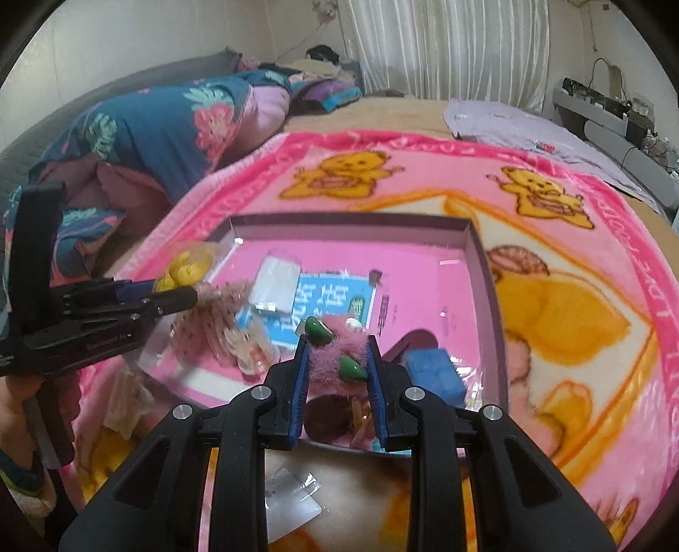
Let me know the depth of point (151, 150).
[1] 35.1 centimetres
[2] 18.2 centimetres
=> 1
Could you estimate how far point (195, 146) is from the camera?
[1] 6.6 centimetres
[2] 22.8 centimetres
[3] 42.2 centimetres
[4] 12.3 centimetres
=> 3
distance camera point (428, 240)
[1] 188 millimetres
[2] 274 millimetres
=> 2
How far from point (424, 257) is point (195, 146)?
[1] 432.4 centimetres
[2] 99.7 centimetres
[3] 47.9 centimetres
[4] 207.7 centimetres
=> 3
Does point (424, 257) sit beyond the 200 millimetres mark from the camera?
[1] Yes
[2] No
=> 1
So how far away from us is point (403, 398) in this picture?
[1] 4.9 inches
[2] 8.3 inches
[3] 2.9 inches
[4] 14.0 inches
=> 3
